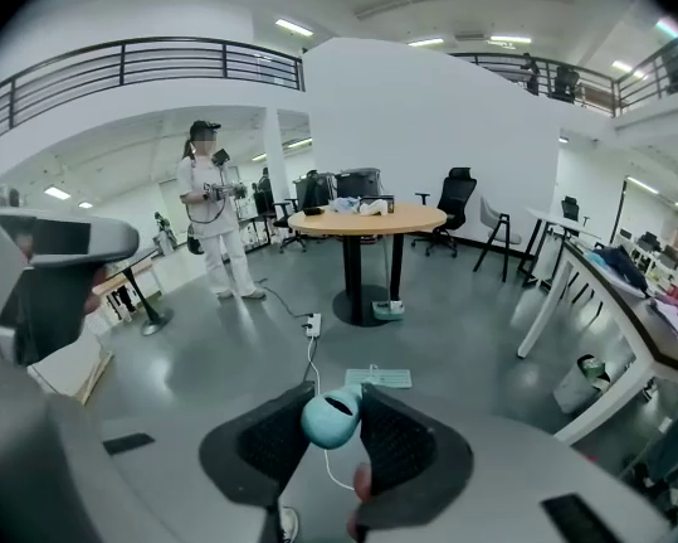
> What's the depth of point (354, 320) in this frame?
Roughly 1.36 m
> How much further from the lens than point (310, 350) is point (488, 289)?
Roughly 0.39 m
> What is the distance between the camera and point (393, 347)?
Roughly 1.12 m
